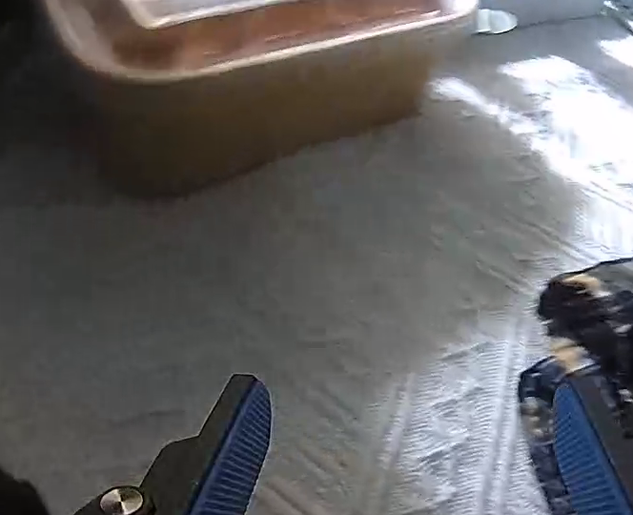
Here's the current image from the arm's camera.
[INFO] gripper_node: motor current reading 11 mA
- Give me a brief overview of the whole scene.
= A gripper with two fingers reaches over a pale, textured cloth, with a crumpled dark and shiny item by its right finger. A tan container with rounded corners and a brownish top sits towards the upper left. Bright light falls across the right side, leaving much of the rest in shadow.
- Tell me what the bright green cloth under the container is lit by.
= The cloth under the container is white or greyish rather than bright green, and it's lit by what looks like sunlight.
- Tell me how far it is between the tan lidded box @ [247, 30] and the surface at [24, 116]. I need it in meters.
= 0.116
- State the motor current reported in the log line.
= The log line reports a motor current of 11 mA.
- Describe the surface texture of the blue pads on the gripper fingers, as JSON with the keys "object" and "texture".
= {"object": "blue gripper pads", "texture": "ridged"}
